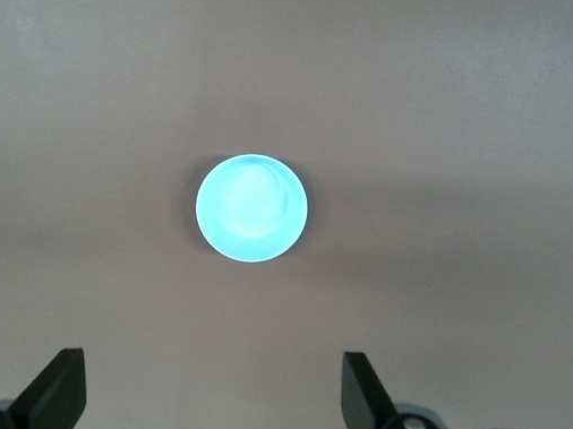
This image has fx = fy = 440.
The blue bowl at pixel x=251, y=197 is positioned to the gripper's right.
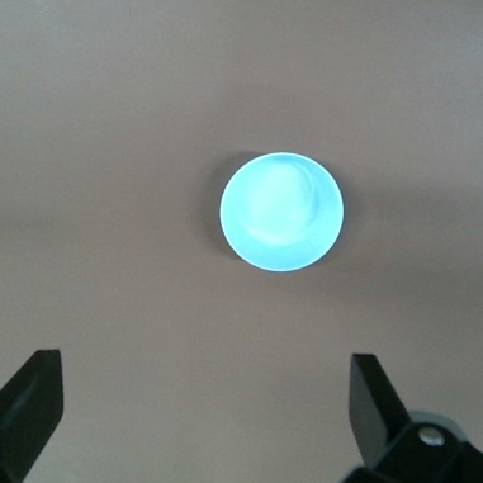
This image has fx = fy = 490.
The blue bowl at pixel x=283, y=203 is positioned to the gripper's right.
